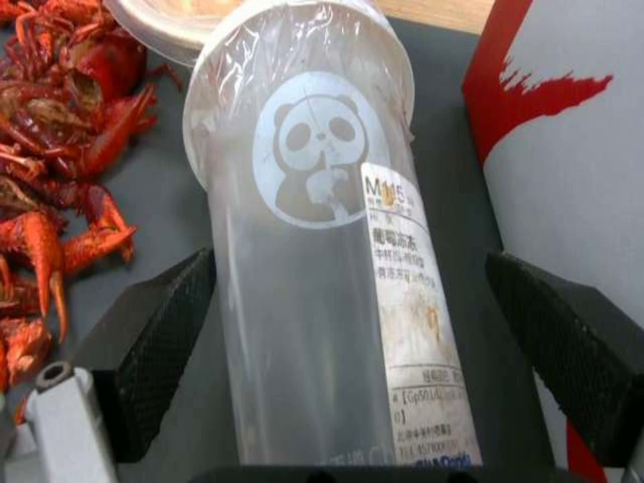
The actual distance between the spot at [451, 39] and the spot at [282, 58] is close to 24.6 cm.
In this image, the depth of the spot at [605, 177] is roughly 9.8 cm.
The 3D distance between the spot at [496, 306] and the spot at [339, 64] comes to 12.2 cm.
From where the picture was taken, the spot at [313, 144] is about 8.4 cm away.
